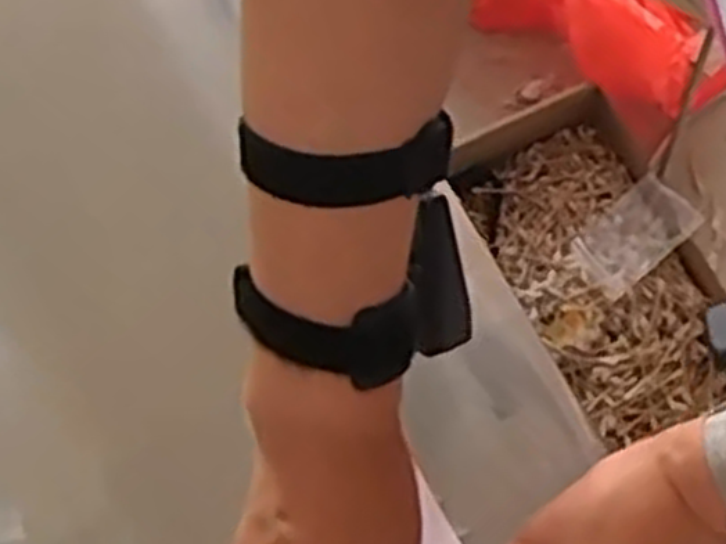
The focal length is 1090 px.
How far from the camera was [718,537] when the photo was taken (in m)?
0.426

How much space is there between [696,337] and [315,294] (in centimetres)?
63.3

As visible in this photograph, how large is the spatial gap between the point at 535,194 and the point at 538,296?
0.107 m

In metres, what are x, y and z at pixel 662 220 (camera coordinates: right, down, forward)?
(0.270, -0.045, 0.958)

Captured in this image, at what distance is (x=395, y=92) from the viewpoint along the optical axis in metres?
0.376

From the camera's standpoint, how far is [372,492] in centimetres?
44.0

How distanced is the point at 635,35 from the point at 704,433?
2.015 feet

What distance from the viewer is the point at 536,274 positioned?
38.46 inches

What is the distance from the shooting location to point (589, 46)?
0.963 metres

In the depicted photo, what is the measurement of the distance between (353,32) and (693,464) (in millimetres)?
213

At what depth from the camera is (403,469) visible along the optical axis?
1.459ft

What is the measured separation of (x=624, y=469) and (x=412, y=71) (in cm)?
18.5

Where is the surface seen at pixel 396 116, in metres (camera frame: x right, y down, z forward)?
(0.012, -0.055, 0.383)

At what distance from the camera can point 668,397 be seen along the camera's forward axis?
3.120 ft

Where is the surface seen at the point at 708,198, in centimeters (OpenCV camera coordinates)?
(33.2, -6.9, 101.5)

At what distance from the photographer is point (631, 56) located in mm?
962

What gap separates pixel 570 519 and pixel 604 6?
625 mm

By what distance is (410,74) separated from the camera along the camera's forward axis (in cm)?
37.5
